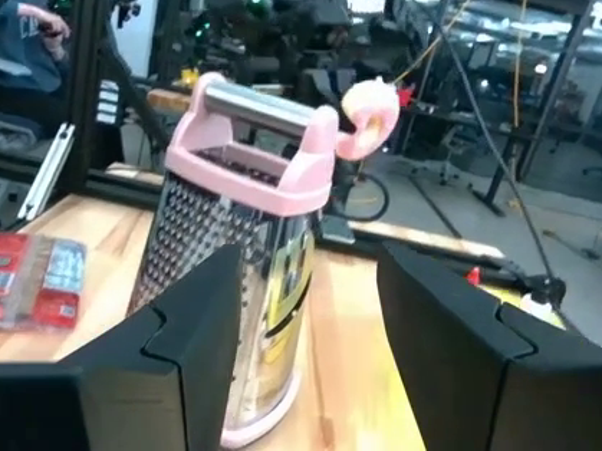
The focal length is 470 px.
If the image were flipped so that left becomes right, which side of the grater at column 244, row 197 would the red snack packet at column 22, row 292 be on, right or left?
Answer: right
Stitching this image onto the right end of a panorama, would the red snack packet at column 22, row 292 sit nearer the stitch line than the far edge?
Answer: yes
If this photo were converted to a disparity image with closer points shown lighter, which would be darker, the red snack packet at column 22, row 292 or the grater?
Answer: the red snack packet
